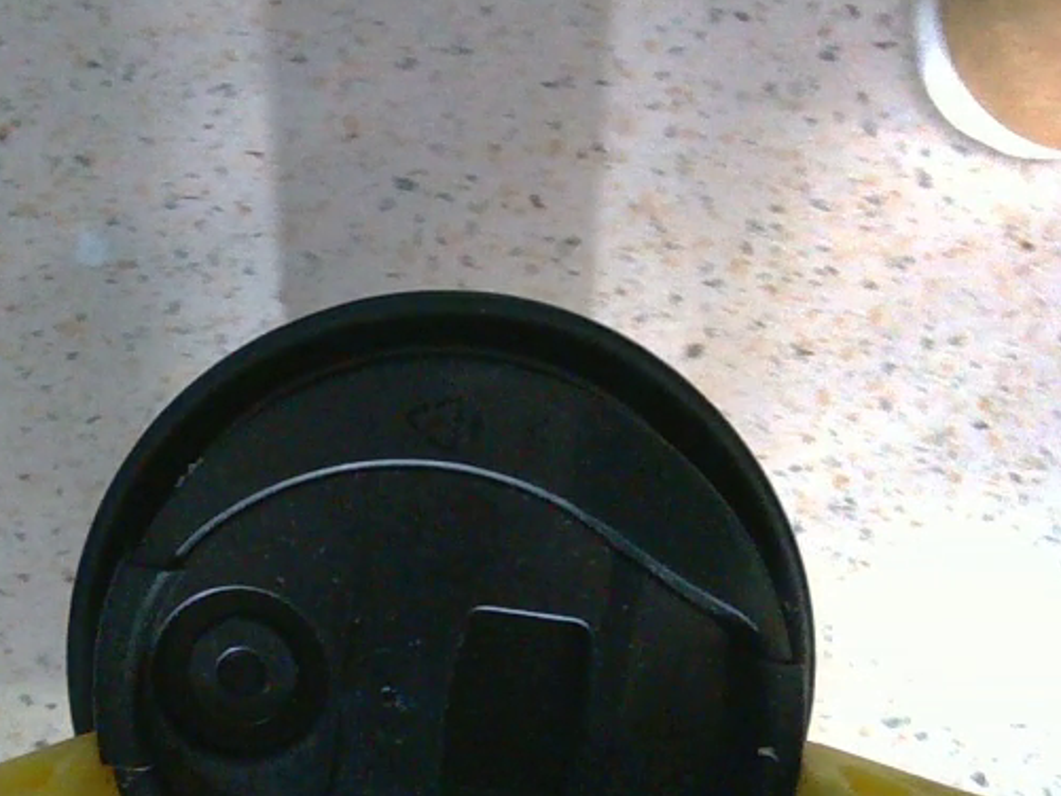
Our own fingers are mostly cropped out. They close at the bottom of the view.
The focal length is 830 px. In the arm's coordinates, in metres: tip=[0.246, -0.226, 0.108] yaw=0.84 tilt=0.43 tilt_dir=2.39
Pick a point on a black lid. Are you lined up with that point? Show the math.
Black lid: at (441, 636)
Where the gripper would land: (445, 788)
Gap right in the image ≈ 0.000 m
Gap up in the image ≈ 0.019 m
Image right, in the arm's axes = (cos(yaw), sin(yaw)) = (cos(0.84), sin(0.84)) = (0.667, 0.745)
Image up, in the arm's axes = (-sin(yaw), cos(yaw)) = (-0.745, 0.667)
Move = gap right × image right + gap up × image up = 0.000 × (0.667, 0.745) + 0.019 × (-0.745, 0.667) = (-0.014, 0.013) m
Goal = tip + move = (0.246, -0.226) + (-0.014, 0.013) = (0.232, -0.213) m
Length of the move = √((-0.014)² + 0.013²) = 0.019 m
Lined up (within 0.02 m)? 0.019 < 0.02, so yes
